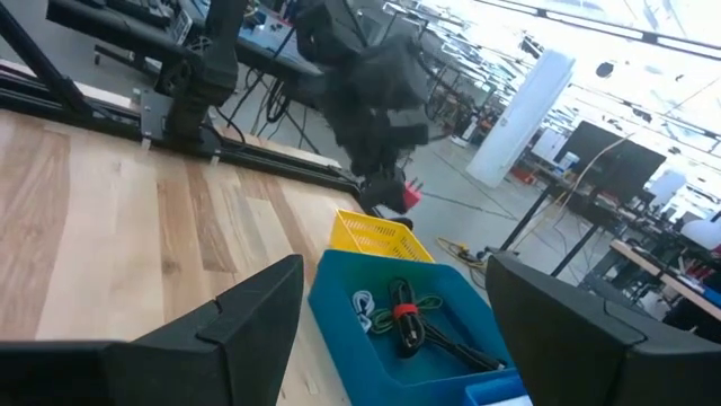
which one closer to camera, the surface at [634, 144] or the surface at [436, 315]? Tell me briefly. The surface at [436, 315].
How far off is the surface at [290, 93] from whoever took this picture? Answer in m. Tell me briefly. It's roughly 1.52 metres from the lens.
camera to the surface at [539, 214] distance pls
Answer in m. Tell me briefly. 3.58 metres, roughly.
How far away does the surface at [616, 252] sit from the point where this was shot? Answer in m. Tell me briefly. It's 2.81 metres away.
Out of the surface at [625, 166] and the surface at [270, 355], which one is the farther away? Tell me briefly. The surface at [625, 166] is the more distant one.
